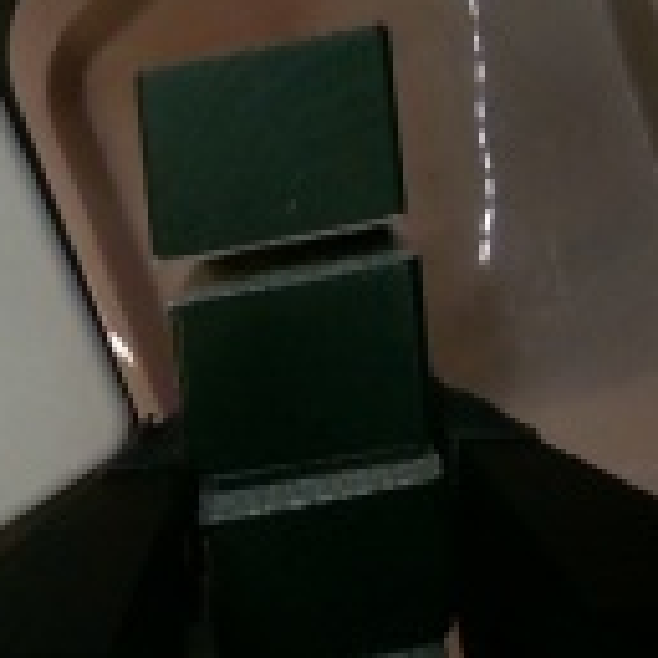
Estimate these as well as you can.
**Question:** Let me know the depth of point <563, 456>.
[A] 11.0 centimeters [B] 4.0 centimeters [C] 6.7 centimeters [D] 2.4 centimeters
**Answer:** A

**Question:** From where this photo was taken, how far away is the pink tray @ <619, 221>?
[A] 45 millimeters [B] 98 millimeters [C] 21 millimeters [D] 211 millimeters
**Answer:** D

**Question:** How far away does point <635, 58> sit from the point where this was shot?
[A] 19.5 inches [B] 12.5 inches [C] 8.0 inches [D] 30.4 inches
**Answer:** C

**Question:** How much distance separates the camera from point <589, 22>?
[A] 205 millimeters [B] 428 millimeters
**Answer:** A

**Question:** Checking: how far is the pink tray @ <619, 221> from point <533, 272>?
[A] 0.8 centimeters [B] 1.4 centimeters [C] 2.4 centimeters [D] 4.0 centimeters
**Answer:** C

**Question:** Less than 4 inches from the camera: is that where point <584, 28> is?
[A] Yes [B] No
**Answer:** B

